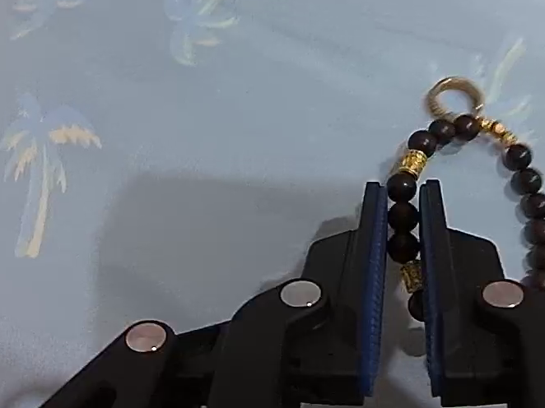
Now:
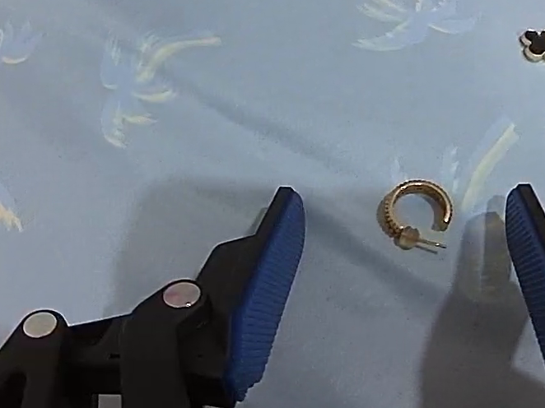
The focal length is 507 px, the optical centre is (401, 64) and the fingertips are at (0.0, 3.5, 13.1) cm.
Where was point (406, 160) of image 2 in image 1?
[441, 64]
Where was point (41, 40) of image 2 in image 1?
out of view
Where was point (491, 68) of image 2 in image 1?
out of view
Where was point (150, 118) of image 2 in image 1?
[218, 41]
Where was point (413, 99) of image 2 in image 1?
[440, 19]
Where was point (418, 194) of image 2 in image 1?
[455, 89]
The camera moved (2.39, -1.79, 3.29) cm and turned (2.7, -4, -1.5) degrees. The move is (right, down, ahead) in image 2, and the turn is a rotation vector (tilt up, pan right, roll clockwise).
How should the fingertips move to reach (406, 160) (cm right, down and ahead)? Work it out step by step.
Same point in image 1: (441, 64)
Lens distortion: small
Corrected for the turn = (441, 64) rotated by (-2.7, 4, 1.5) degrees = (477, 90)
Parallax in x = 477 - 406 = 71 px
Pixels from centre = 477 - 401 = 76 px
Depth = (focal length * move right - pixels from centre * move ahead) / parallax = (507 * 2.39 - 76 * 3.29) / 71 = (1211.73 - 250.04) / 71 = 961.69 / 71 = 13.5 cm
Right of the camera = (x - centre x) * depth / focal length = (406 - 401) * 13.5 / 507 = 0.1 cm
Down from the camera = (y - centre y) * depth / focal length = (160 - 64) * 13.5 / 507 = 2.6 cm
Offset = (right, down, depth) - fingertips = (0.1, 2.6, 13.5) - (0.0, 3.5, 13.1) = (0.1, -0.9, 0.4) cm
Between the fingers? maybe
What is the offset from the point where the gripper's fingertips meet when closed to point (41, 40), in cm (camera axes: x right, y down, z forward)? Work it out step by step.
Same point in image 1: out of view, so can't triangulate
Depth ≈ 15.5 cm
Right of the camera ≈ -13.5 cm
Down from the camera ≈ -0.9 cm
Offset = (right, down, depth) - fingertips = (-13.5, -0.9, 15.5) - (0.0, 3.5, 13.1) = (-13.5, -4.4, 2.4) cm
Between the fingers? no
